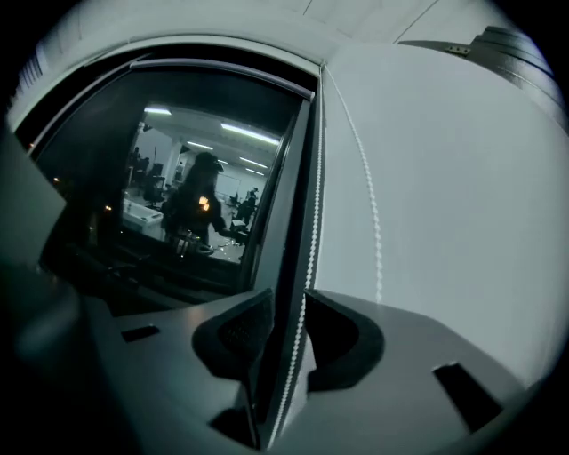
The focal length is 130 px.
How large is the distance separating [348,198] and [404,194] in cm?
6.5

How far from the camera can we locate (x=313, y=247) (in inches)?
6.39

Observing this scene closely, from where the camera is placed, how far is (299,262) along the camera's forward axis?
15.1 centimetres

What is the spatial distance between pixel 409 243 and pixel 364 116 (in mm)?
193

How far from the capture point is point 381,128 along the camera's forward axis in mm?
118

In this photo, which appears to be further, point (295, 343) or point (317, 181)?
point (317, 181)

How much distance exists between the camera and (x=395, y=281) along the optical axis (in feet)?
0.244

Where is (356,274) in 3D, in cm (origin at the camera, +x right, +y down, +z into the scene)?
(6.3, 4.4, 10.7)

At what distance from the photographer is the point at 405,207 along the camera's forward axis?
0.082 metres

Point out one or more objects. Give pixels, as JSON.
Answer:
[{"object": "dark glass window", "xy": [177, 177]}]

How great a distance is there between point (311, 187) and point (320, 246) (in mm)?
89

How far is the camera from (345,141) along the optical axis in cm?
18.6

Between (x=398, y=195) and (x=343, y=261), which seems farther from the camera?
(x=343, y=261)

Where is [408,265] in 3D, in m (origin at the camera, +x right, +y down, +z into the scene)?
(0.082, 0.027, 0.069)

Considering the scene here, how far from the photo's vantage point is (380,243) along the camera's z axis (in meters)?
0.096

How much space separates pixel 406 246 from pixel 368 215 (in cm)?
4.8

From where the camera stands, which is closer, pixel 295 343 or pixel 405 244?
pixel 405 244

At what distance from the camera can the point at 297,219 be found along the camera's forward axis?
18.4 centimetres
